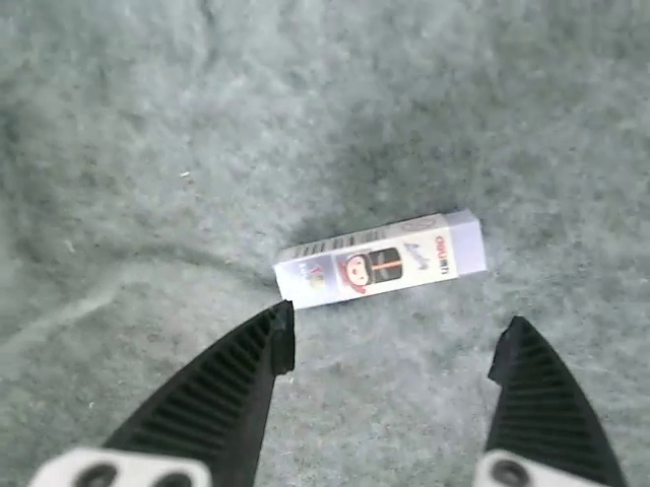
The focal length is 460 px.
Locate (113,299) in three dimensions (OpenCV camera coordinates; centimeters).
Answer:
(-7.9, 2.0, 16.4)

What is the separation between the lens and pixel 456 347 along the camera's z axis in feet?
0.535

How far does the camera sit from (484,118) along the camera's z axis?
135mm

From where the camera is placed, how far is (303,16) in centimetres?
12.8

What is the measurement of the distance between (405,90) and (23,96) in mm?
117

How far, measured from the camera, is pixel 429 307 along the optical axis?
0.158m

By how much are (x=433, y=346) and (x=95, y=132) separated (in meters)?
0.132

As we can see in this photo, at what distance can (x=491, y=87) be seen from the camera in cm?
13.2

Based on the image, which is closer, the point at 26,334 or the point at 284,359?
the point at 284,359

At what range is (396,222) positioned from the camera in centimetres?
14.9

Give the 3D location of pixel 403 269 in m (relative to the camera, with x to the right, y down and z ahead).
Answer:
(0.022, 0.008, 0.143)

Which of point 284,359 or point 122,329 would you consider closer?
point 284,359

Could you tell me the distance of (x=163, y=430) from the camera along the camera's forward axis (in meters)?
0.083

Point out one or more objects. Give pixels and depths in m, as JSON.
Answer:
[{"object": "small eraser", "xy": [381, 269], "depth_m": 0.143}]

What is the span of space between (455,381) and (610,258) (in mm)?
67

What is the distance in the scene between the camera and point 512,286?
0.504ft

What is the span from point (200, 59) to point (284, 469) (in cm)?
15.7
